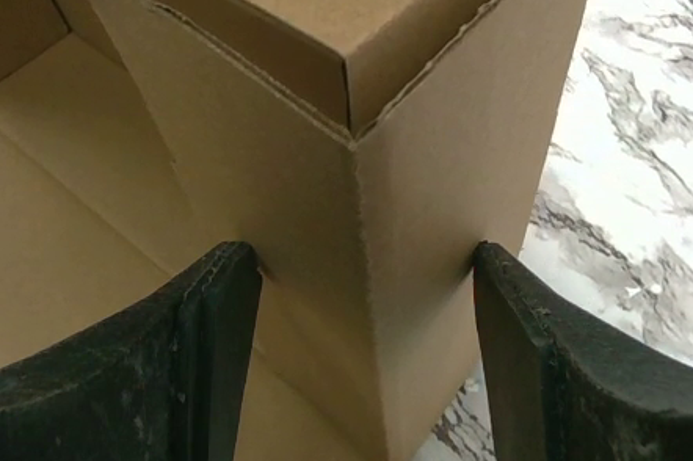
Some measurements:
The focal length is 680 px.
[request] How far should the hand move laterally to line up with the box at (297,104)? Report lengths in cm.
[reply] 0.6 to the left
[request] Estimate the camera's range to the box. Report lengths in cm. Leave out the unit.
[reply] 8.3
